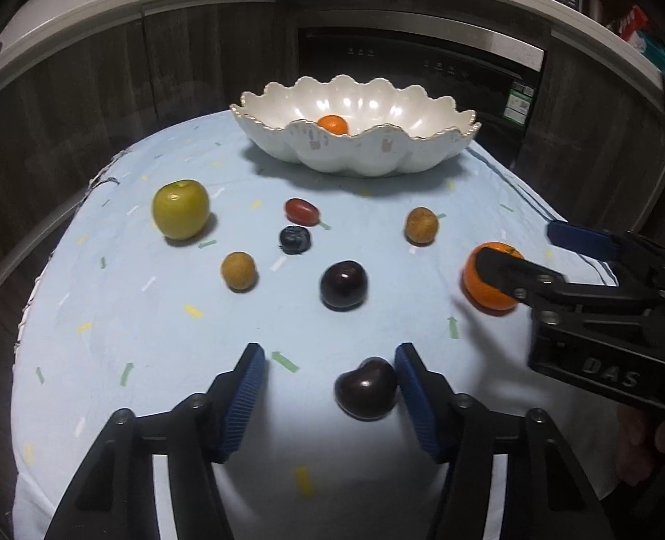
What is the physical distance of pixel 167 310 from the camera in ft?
0.484

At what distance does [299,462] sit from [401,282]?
0.121 metres

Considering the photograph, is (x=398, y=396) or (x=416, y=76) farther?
(x=416, y=76)

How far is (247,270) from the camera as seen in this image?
0.509 ft

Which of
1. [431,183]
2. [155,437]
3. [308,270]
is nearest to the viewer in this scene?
[155,437]

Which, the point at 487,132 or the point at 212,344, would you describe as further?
the point at 487,132

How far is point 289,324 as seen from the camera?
14.7 centimetres

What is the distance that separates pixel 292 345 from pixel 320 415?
0.040 m

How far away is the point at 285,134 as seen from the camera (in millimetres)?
200

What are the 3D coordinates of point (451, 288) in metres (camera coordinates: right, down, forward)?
(0.079, 0.012, 0.167)

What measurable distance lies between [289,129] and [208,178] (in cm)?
11.7

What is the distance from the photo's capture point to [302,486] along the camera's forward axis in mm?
89

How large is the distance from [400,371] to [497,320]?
0.086m

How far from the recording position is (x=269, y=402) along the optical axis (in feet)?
0.381

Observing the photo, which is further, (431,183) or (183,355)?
(431,183)

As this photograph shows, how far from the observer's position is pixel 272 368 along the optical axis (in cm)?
12.9

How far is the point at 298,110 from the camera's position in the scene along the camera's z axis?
0.347 m

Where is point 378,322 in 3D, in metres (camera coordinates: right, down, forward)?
(0.026, 0.029, 0.150)

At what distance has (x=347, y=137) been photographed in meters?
0.189

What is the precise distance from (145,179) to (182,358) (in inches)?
9.99

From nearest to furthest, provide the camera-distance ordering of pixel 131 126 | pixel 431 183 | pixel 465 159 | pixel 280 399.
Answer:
pixel 280 399 → pixel 431 183 → pixel 465 159 → pixel 131 126

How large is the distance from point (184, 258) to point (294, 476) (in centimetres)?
16.1

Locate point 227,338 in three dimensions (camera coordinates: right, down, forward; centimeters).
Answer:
(-5.7, 3.7, 13.9)
